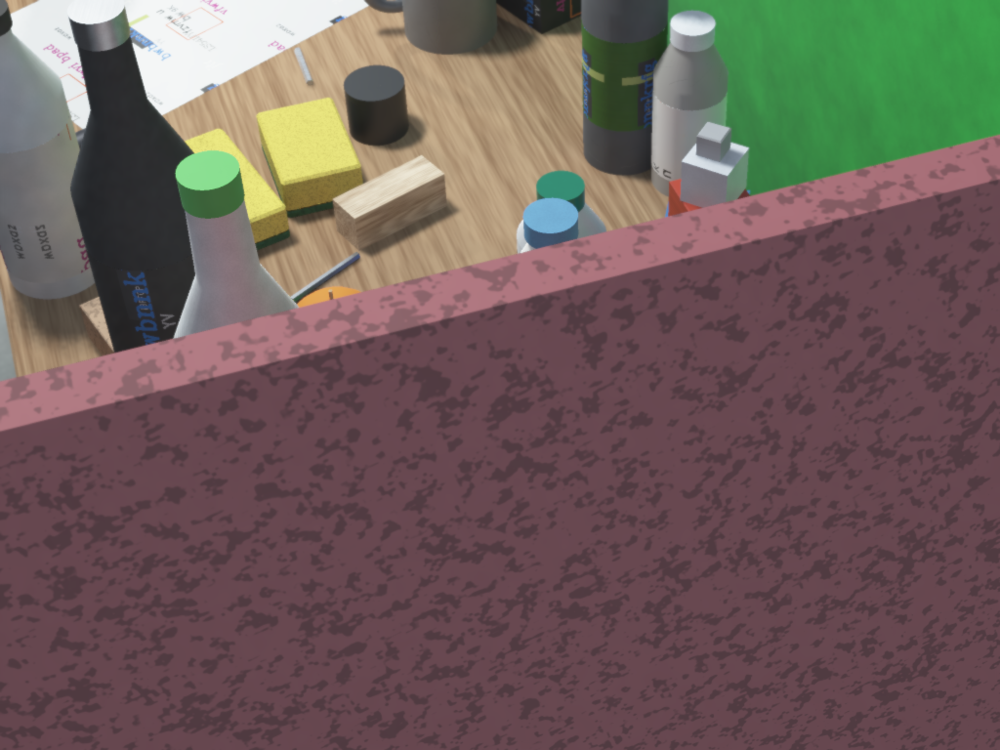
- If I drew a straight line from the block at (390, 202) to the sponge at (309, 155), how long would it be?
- 0.078 m.
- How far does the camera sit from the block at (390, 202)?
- 1.232 m.
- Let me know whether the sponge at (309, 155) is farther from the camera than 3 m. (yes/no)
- No.
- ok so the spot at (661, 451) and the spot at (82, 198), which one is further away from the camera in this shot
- The spot at (82, 198).
